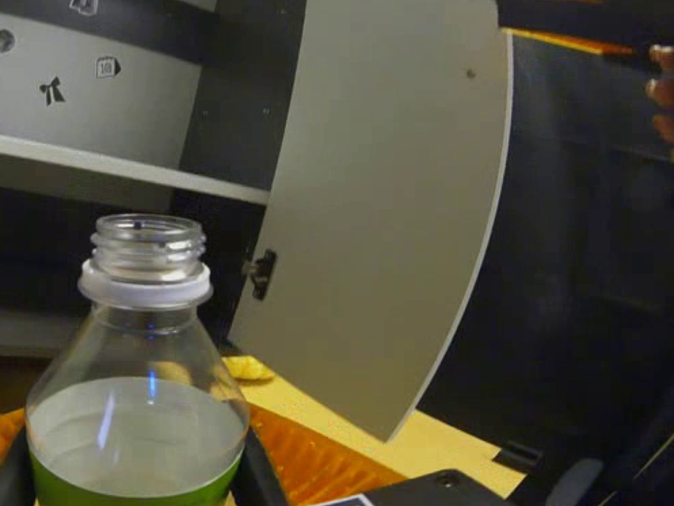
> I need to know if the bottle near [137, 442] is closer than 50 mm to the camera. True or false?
False
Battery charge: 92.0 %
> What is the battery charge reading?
92.0 %
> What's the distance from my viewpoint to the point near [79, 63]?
499 mm
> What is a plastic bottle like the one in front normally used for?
Holding drinks
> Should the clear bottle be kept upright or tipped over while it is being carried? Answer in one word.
Upright
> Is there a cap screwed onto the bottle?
No, it's open.
